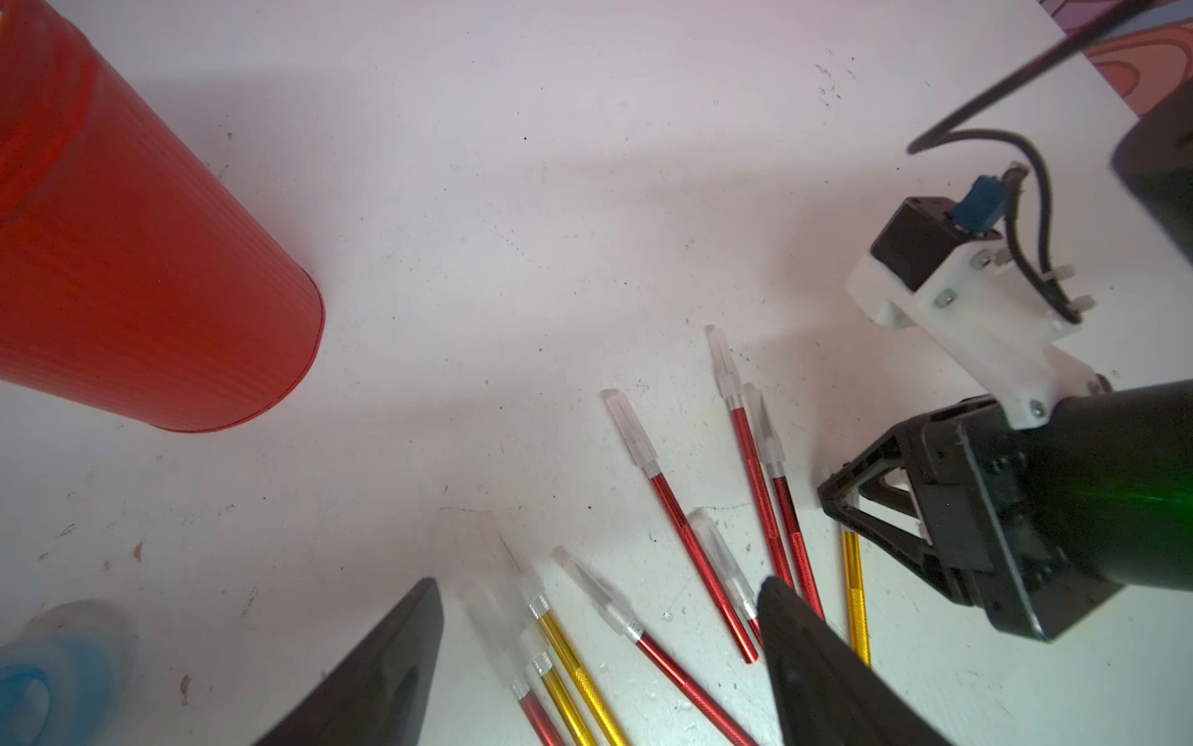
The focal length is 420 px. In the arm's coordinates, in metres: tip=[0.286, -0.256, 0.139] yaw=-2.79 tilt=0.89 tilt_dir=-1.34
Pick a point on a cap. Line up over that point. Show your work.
Cap: at (615, 610)
Going straight down, the gripper lands at: (563, 580)
Offset right in the image ≈ 0.024 m
Offset up in the image ≈ -0.012 m
Image right, in the arm's axes = (cos(yaw), sin(yaw)) = (cos(-2.79), sin(-2.79)) = (-0.939, -0.344)
Image up, in the arm's axes = (-sin(yaw), cos(yaw)) = (0.344, -0.939)
Move = offset right × image right + offset up × image up = 0.024 × (-0.939, -0.344) + (-0.012) × (0.344, -0.939) = (-0.027, 0.003) m
New position = tip + move = (0.286, -0.256) + (-0.027, 0.003) = (0.259, -0.253) m
Length of the move = √((-0.027)² + 0.003²) = 0.027 m
Already lined up (within 0.02 m)? 0.027 ≥ 0.02, so no
